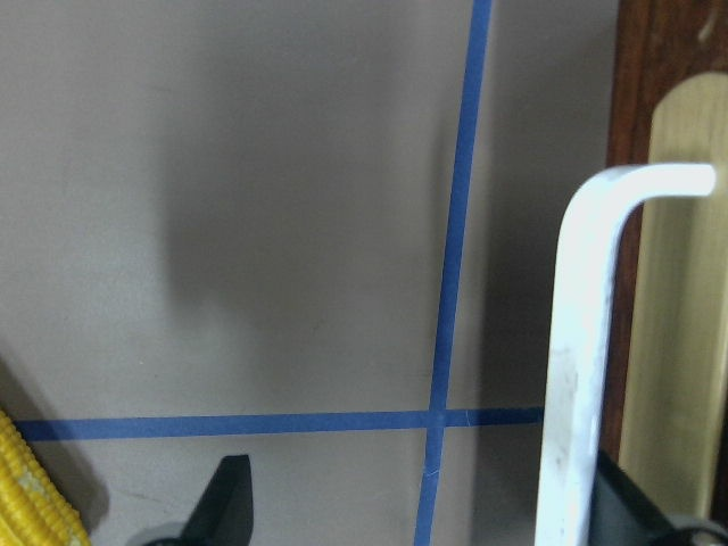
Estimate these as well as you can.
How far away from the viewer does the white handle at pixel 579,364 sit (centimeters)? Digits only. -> 12.9
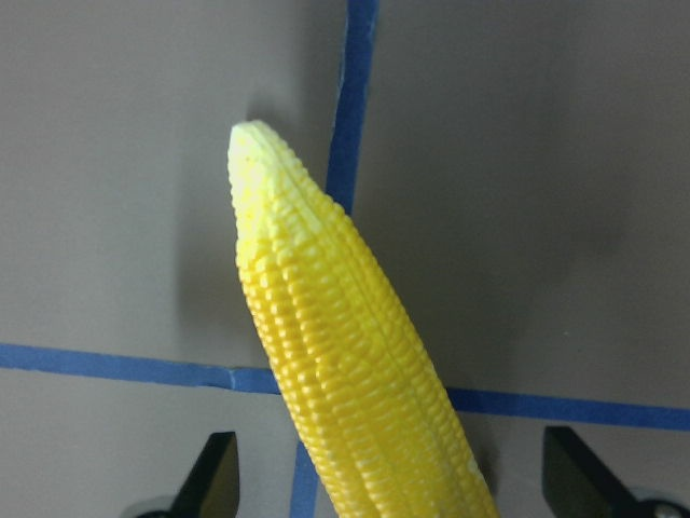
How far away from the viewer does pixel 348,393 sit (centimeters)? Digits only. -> 15.0
